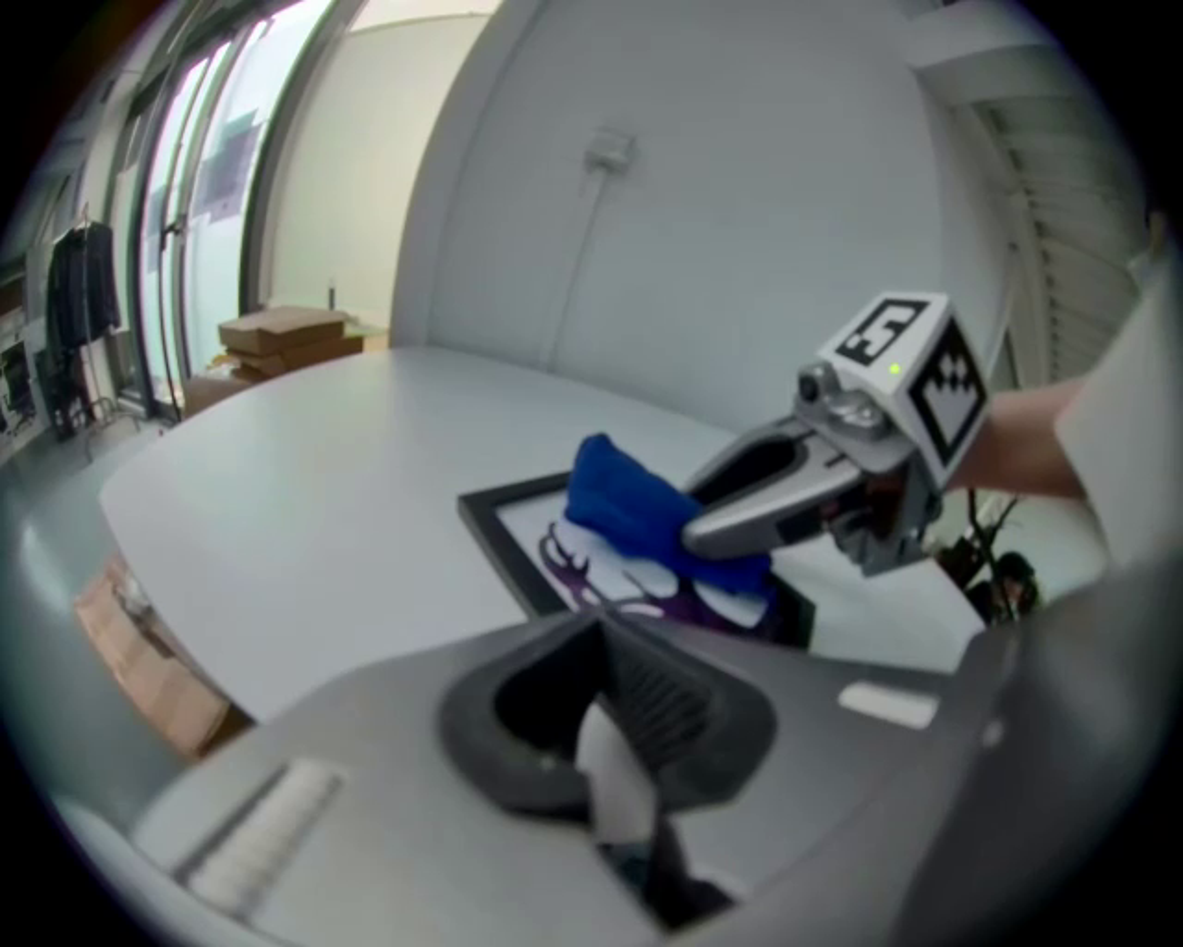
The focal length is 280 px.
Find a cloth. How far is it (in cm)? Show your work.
Pixel: (629, 504)
Edges: (651, 561), (696, 497)
Span in pixels = √((696 − 651)² + (561 − 497)²) = 78 px
Physical span ≈ 4.5 cm
Distance from the camera = focal length × physical span ÷ span in pixels = 280 × 4.5 ÷ 78 = 16.2 cm
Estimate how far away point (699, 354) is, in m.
0.582
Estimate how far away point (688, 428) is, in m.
0.501
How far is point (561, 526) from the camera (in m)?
0.168
